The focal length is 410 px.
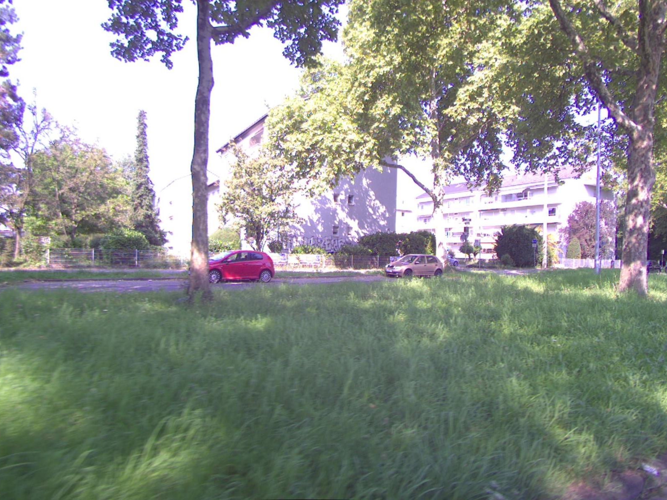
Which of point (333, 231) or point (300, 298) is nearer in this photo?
point (300, 298)

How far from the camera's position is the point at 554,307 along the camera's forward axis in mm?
7448

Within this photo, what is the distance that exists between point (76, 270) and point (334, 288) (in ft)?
43.0

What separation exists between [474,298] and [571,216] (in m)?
58.4

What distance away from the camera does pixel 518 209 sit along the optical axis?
69179 millimetres

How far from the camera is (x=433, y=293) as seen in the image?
9.00m

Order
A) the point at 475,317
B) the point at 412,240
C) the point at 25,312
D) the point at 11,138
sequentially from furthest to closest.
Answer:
the point at 412,240 > the point at 11,138 > the point at 475,317 > the point at 25,312

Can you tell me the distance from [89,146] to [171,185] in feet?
179

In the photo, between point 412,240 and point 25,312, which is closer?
point 25,312

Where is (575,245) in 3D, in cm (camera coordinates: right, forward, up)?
(3022, 5329, 49)

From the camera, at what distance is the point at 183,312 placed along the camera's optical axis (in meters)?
5.68

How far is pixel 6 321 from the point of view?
4.54m

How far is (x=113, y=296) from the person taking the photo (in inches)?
265

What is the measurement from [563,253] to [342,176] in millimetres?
33873

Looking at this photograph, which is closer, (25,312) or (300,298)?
(25,312)

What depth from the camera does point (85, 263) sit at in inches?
831

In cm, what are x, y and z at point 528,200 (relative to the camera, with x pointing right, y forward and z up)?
(3111, 6771, 757)

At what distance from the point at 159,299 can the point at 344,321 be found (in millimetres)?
3356

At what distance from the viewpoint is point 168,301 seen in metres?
6.93

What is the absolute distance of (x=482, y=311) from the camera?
702 cm

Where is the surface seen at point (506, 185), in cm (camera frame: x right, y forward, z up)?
(2846, 6946, 1021)

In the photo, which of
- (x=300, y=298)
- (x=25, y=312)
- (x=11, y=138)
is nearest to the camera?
(x=25, y=312)

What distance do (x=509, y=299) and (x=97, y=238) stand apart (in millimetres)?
21737
